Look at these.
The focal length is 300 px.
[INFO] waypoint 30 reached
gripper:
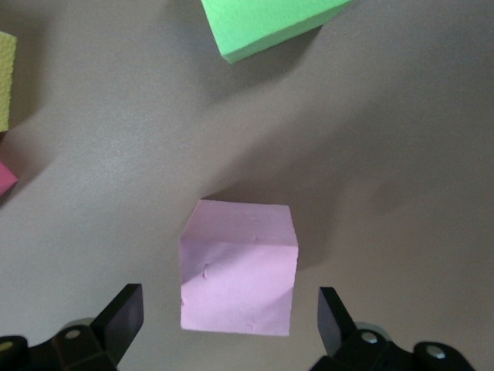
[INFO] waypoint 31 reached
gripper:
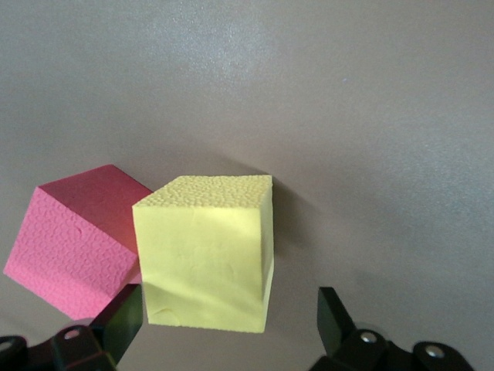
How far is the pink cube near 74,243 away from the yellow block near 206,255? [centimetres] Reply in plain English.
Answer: As the crow flies, the pink cube near 74,243 to the yellow block near 206,255 is 6.8 cm.
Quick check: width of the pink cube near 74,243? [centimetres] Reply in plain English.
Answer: Edge to edge, the pink cube near 74,243 spans 6.0 cm.
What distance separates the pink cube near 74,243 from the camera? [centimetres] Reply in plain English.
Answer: Looking through the camera, the pink cube near 74,243 is about 14.7 cm away.
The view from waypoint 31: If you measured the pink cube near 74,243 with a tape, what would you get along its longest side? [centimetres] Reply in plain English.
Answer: The longest side of the pink cube near 74,243 is approximately 8.7 cm.
